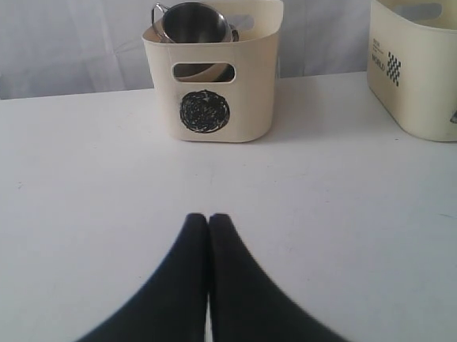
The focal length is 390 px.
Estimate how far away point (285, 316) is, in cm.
6.7
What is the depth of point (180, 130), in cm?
52.9
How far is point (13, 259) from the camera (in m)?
0.374
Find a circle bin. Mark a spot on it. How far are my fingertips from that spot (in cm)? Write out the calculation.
Where the fingertips would meet: pixel (208, 241), depth ≈ 12.0 cm
Circle bin: pixel (231, 111), depth ≈ 49.3 cm
Forward = object depth − fingertip depth = 49.3 − 12.0 = 37.3 cm
Right of the fingertips ≈ 3.5 cm
Down from the fingertips ≈ -6.6 cm
Straight-line distance = √(forward² + right² + down²) = √(37.3² + 3.5² + (-6.6)²) = 38.0 cm
